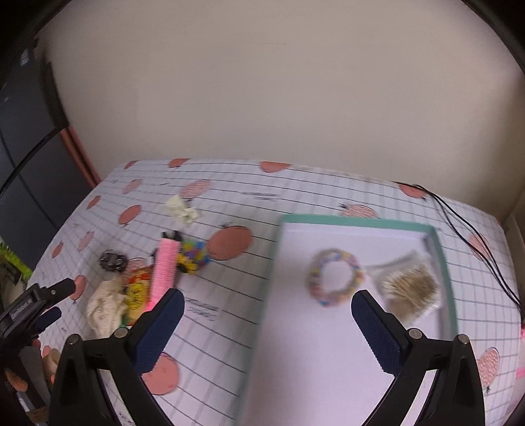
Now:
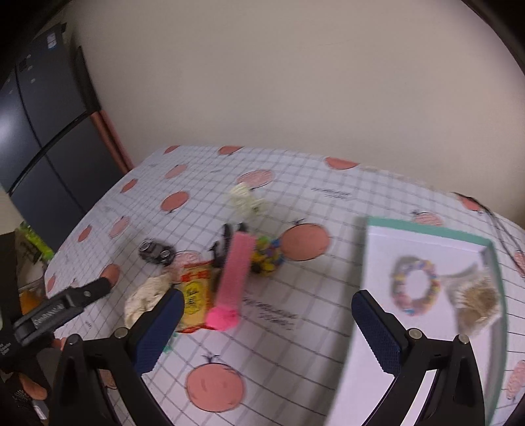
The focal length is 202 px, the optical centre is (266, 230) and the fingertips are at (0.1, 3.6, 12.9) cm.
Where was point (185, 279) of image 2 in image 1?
[131, 281]
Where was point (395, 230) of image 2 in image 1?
[314, 225]
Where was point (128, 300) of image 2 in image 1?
[89, 301]
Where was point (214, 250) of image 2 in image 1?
[154, 255]
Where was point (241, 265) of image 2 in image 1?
[169, 267]
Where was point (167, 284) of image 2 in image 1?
[118, 286]
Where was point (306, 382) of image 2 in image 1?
[226, 367]
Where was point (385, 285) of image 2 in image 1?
[300, 279]
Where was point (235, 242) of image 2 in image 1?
[163, 247]
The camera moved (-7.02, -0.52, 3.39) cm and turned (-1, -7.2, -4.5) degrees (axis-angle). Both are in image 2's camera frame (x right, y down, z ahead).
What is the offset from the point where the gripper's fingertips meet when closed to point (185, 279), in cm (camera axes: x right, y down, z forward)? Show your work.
Same point in image 1: (131, 281)
Lens distortion: too large to triangulate
Depth ~ 23.5 cm
Right of the camera ~ -10.2 cm
Down from the camera ~ 6.2 cm
From the fingertips = (right, down, depth) - fingertips = (-10.2, 6.2, 23.5) - (0.1, 3.6, 12.9) = (-10.3, 2.6, 10.6) cm
Would closing now pinch that exact spot? no
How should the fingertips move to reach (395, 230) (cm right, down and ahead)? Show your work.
Same point in image 1: (314, 225)
Lens distortion: too large to triangulate
Depth ~ 22.8 cm
Right of the camera ~ 17.1 cm
Down from the camera ~ 0.0 cm
From the fingertips = (right, down, depth) - fingertips = (17.1, 0.0, 22.8) - (0.1, 3.6, 12.9) = (17.0, -3.6, 9.9) cm
Would closing now pinch that exact spot? no
